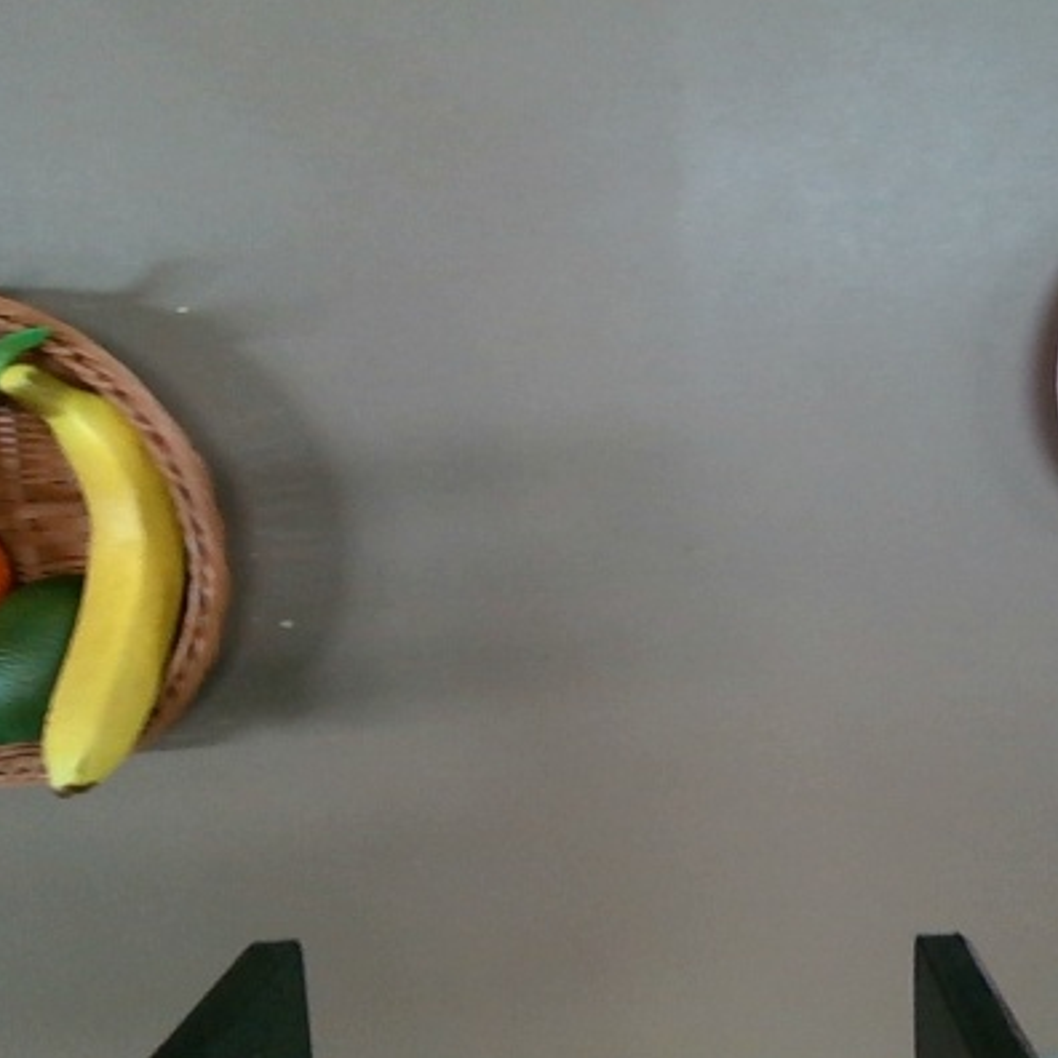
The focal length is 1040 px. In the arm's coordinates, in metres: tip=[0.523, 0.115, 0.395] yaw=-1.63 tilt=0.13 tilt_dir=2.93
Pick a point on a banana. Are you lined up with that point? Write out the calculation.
Banana: at (134, 562)
Spot straight below the gripper: (666, 509)
Offset right in the picture ≈ -0.252 m
Offset up in the picture ≈ -0.010 m
Picture right, in the arm's axes = (cos(yaw), sin(yaw)) = (cos(-1.63), sin(-1.63)) = (-0.059, -0.998)
Picture up, in the arm's axes = (-sin(yaw), cos(yaw)) = (0.998, -0.059)
Move = offset right · picture right + offset up · picture up = -0.252 · (-0.059, -0.998) + (-0.010) · (0.998, -0.059) = (0.005, 0.252) m
Goal = tip + move = (0.523, 0.115) + (0.005, 0.252) = (0.528, 0.367) m
Distance to move = √(0.005² + 0.252²) = 0.252 m
Lined up (within 0.02 m)? 0.252 ≥ 0.02, so no
